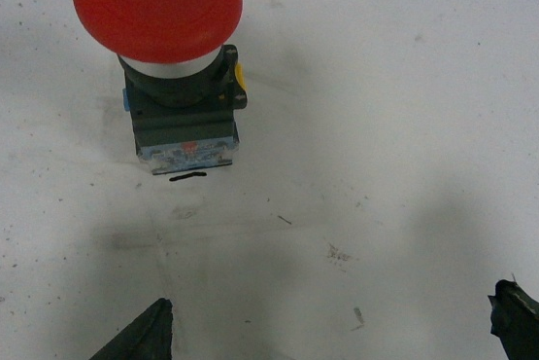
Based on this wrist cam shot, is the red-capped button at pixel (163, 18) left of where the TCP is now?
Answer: yes
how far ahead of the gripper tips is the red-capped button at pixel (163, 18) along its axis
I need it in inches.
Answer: 0.9 inches
